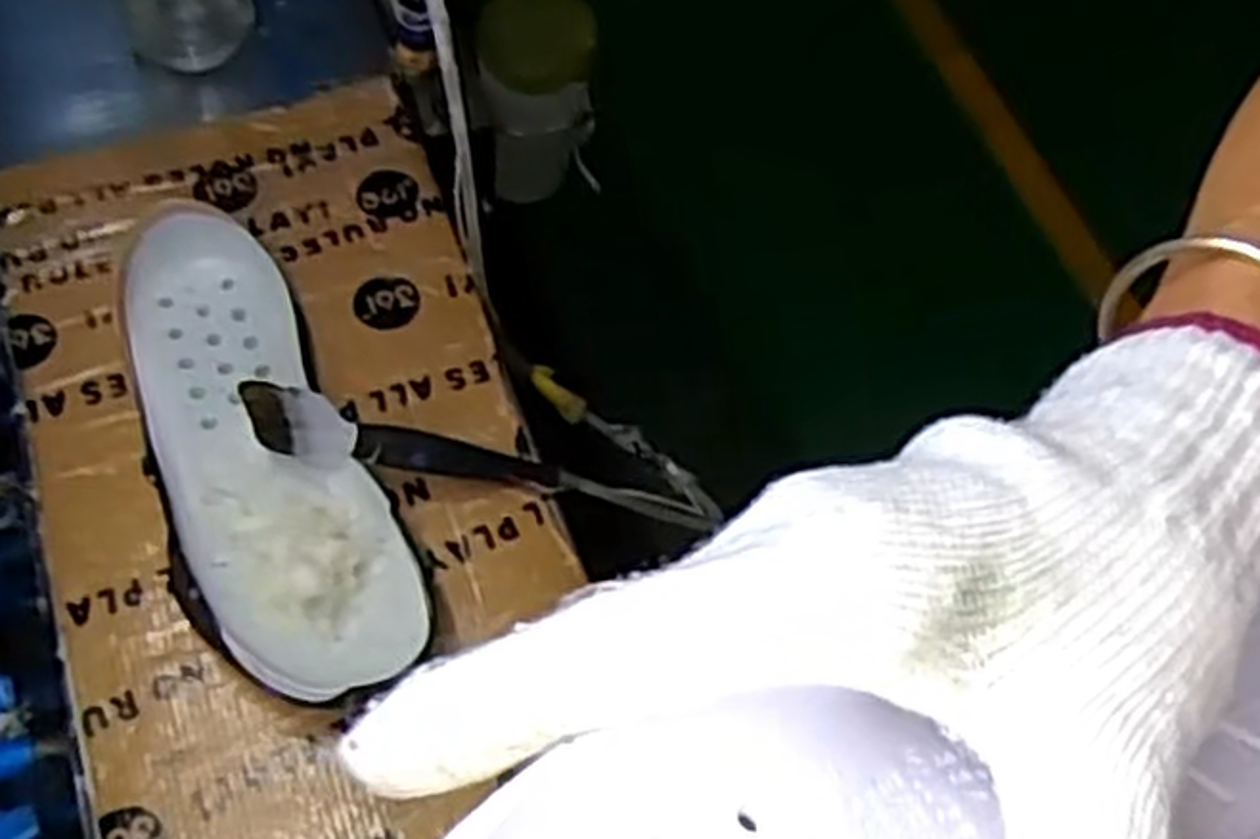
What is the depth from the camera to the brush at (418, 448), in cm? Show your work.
Edge pixels: (245, 411), (562, 479)
Actual span parallel to the image plane ≈ 15.2 cm
Span in pixels = √((562 - 245)² + (479 - 411)²) = 324 px
Focal length ≈ 1310 px
Depth = focal length · actual span / span in pixels = 1310 · 15.2 / 324 = 61.5 cm
